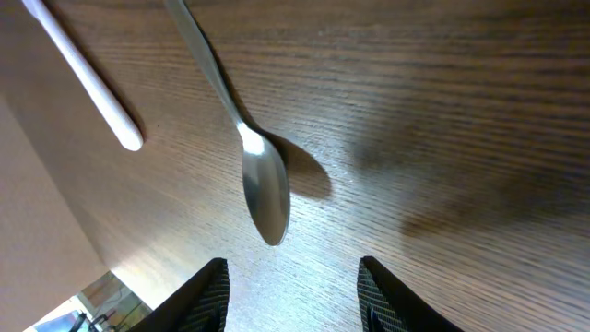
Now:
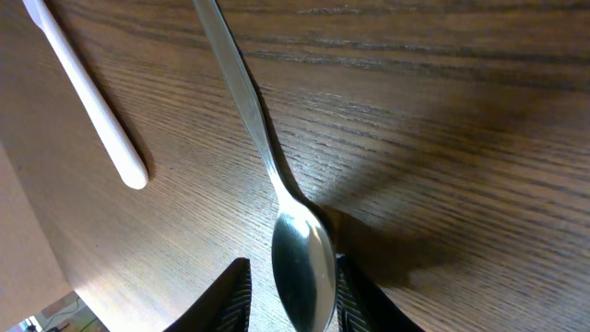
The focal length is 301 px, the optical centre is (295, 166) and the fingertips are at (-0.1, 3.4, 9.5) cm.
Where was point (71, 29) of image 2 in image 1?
[61, 15]
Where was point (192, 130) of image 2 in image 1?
[165, 85]
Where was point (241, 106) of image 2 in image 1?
[196, 53]
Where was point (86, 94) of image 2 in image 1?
[83, 74]
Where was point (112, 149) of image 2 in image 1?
[110, 120]
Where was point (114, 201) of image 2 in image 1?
[122, 170]
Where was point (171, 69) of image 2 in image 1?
[139, 33]
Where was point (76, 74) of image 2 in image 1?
[73, 56]
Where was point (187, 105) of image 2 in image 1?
[158, 63]
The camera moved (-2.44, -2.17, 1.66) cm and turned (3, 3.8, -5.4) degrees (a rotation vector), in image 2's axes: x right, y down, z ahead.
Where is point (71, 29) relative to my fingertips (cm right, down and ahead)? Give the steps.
Match in image 1: (61, 15)
Lens distortion: small, but the shift is too small to rely on once the turn is undone
Depth ≈ 14.8 cm
Right of the camera ≈ -11.2 cm
Down from the camera ≈ -6.8 cm
From the fingertips = (right, down, depth) − fingertips = (-11.2, -6.8, 14.8) − (-0.1, 3.4, 9.5) = (-11.1, -10.2, 5.3) cm
Between the fingers? no
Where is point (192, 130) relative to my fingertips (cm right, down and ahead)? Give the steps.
Match in image 1: (165, 85)
Lens distortion: small
With the camera's turn undone = (165, 85) rotated by (-3, -3.8, 5.4) degrees = (150, 87)
Parallax in y = 87 − 130 = -43 px
Pixels from centre = 87 − 166 = -79 px
Depth = (focal length × move down − pixels from centre × move ahead) / parallax = (301 × (-2.17) − (-79) × 1.66) / (-43) = (-653.17 − (-131.14)) / (-43) = -522.03 / (-43) = 12.1 cm
Right of the camera = (x − centre x) × depth / focal length = (192 − 295) × 12.1 / 301 = -4.1 cm
Down from the camera = (y − centre y) × depth / focal length = (130 − 166) × 12.1 / 301 = -1.4 cm
From the fingertips = (right, down, depth) − fingertips = (-4.1, -1.4, 12.1) − (-0.1, 3.4, 9.5) = (-4.0, -4.8, 2.6) cm
Between the fingers? no
